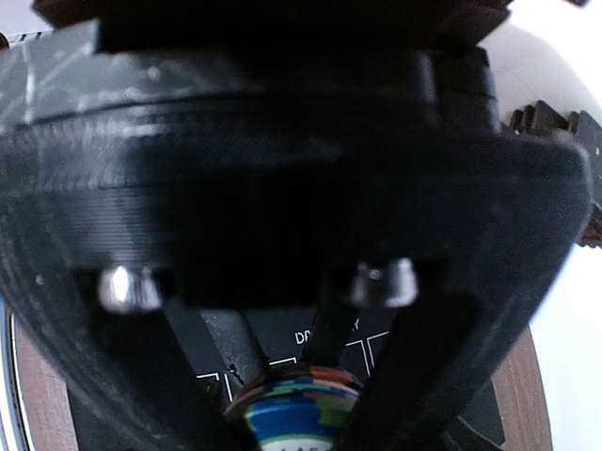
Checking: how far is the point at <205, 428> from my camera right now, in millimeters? Around 52 mm
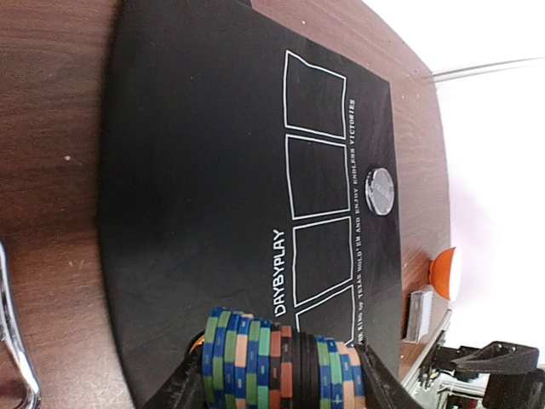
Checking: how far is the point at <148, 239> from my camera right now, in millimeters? Around 149 mm
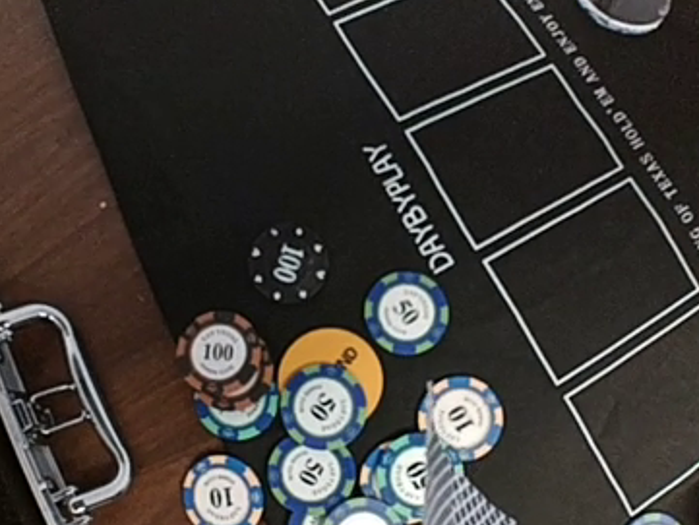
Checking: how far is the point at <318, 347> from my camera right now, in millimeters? Around 301 mm
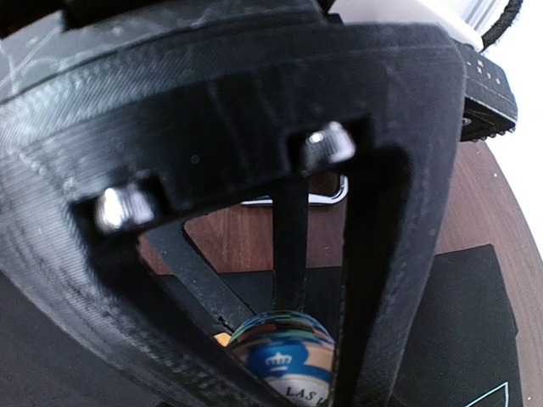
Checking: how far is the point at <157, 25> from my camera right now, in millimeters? Around 23 mm
